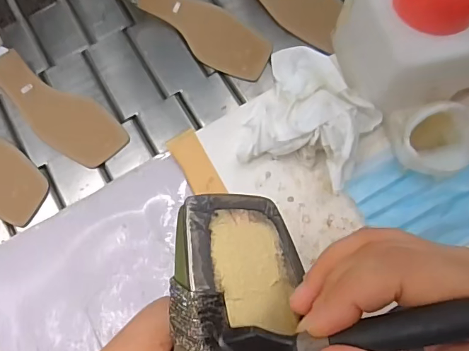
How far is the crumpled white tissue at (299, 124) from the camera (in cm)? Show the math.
Edge pixels: (295, 47), (249, 162)
Actual span ≈ 12.8 cm
Apparent span = √((295 - 249)² + (162 - 47)²) = 124 px
Focal length ≈ 420 px
Distance = focal length · actual span / apparent span = 420 · 12.8 / 124 = 43.4 cm
